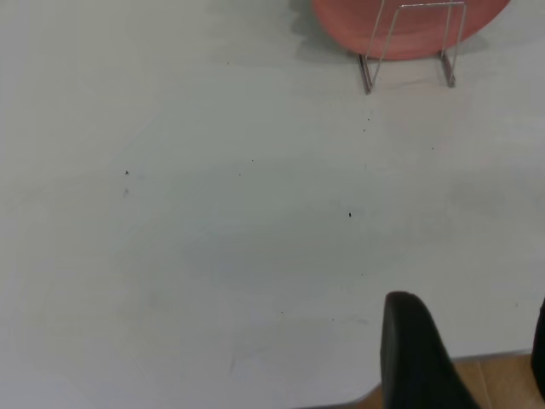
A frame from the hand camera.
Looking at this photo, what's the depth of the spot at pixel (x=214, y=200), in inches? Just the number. 19.0
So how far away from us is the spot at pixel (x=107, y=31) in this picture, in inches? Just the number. 23.0
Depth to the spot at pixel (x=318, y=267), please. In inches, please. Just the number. 17.6
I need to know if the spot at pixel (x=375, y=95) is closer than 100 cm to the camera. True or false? true
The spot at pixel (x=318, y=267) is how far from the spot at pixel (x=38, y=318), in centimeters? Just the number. 23.7
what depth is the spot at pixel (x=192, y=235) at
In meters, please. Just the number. 0.466
